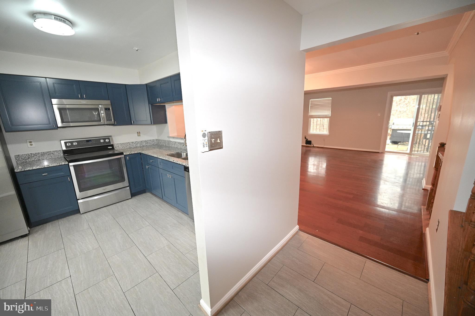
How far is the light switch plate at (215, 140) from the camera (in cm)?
125.6
